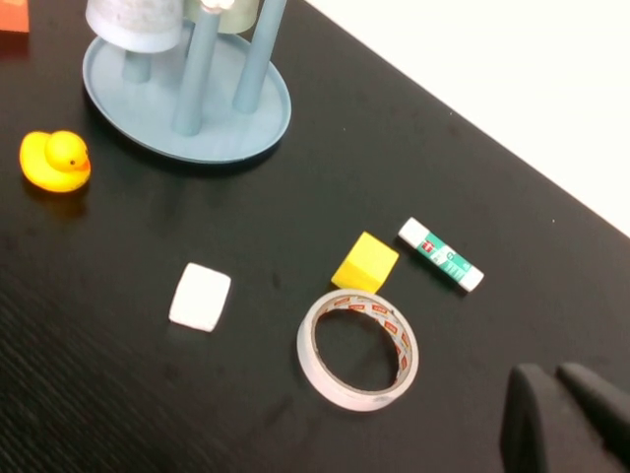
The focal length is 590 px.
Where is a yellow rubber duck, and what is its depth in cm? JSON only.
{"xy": [55, 161], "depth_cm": 44.4}
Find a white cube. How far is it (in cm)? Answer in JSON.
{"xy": [200, 298], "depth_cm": 42.3}
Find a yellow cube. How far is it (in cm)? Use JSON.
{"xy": [364, 264], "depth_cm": 47.3}
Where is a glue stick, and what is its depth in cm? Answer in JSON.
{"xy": [441, 254], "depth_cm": 53.7}
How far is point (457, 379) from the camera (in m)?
0.49
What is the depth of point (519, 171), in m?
0.68
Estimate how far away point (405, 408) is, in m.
0.46
